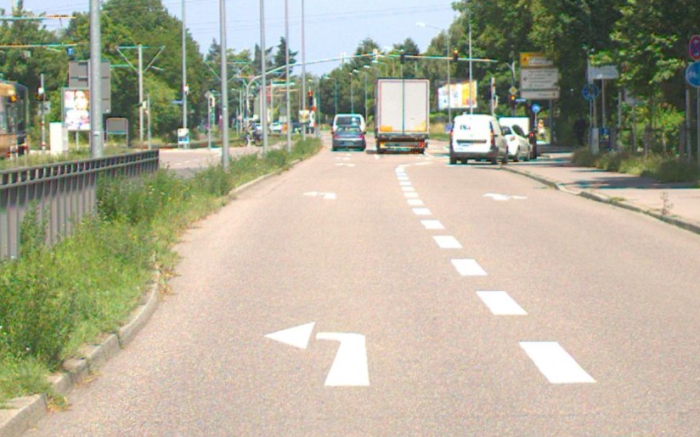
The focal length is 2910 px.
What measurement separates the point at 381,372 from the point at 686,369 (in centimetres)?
188

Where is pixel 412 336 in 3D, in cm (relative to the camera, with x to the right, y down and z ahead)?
(43, 81, 2001)

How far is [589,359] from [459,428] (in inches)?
165

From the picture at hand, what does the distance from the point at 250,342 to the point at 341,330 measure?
0.95 m

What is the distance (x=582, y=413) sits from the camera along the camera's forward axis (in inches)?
585

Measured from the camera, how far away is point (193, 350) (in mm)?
18836

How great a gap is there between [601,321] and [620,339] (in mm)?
1340

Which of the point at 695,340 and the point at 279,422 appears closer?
the point at 279,422

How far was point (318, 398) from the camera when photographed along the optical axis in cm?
1559

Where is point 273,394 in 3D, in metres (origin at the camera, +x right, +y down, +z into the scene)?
(-0.41, 0.95, 15.81)

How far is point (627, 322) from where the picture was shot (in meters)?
21.6

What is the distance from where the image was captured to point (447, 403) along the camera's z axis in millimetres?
15386

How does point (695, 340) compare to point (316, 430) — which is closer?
point (316, 430)

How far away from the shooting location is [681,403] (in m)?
15.3

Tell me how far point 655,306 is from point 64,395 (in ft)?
31.5

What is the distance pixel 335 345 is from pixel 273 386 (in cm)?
301

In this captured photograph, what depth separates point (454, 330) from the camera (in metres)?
20.5

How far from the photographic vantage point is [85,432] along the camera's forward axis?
13869 mm

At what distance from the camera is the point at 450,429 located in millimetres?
14020

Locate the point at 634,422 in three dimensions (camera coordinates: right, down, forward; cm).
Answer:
(141, 100, 1443)
